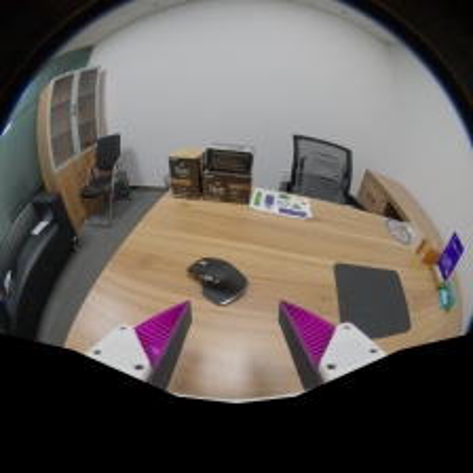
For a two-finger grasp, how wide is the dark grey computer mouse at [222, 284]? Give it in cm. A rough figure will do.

10

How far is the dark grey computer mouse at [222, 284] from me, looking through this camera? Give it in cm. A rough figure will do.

35

